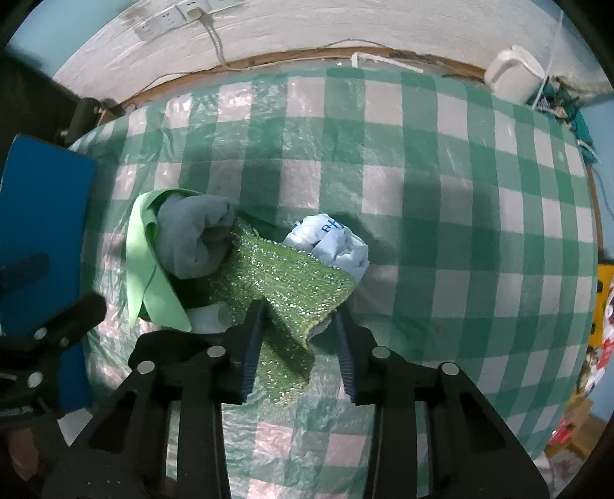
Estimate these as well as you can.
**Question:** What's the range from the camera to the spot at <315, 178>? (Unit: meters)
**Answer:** roughly 0.161 meters

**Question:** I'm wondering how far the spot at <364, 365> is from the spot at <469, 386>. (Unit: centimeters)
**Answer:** roughly 3.9 centimeters

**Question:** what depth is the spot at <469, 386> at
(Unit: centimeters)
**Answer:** roughly 5.3 centimeters

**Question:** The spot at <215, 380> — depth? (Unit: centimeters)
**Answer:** roughly 6.5 centimeters

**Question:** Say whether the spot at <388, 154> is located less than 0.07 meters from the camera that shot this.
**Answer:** no

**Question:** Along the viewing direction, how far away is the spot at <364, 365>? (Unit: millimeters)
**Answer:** roughly 73 millimeters

